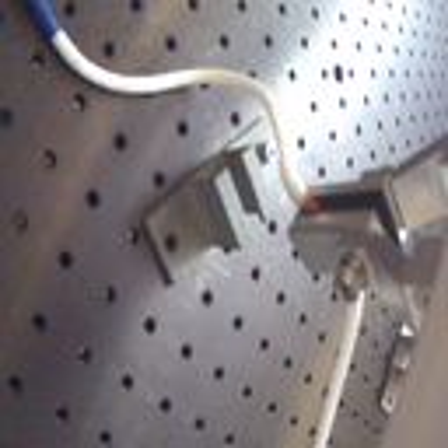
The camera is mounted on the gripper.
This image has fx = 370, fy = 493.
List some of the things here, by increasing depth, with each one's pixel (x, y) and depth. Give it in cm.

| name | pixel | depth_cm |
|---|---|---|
| gray metal bracket | [215, 204] | 17.7 |
| gray metal bracket | [404, 341] | 32.1 |

